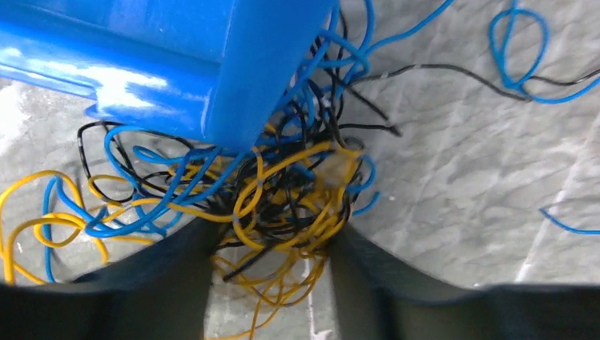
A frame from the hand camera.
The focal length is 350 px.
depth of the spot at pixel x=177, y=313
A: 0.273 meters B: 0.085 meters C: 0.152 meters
B

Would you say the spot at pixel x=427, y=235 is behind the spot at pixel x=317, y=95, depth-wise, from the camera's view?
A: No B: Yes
B

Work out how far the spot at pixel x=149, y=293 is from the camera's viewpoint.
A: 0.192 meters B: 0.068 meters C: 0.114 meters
B

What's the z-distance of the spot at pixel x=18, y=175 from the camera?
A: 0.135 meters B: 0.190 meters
A

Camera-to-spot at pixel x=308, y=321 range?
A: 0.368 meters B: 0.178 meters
B

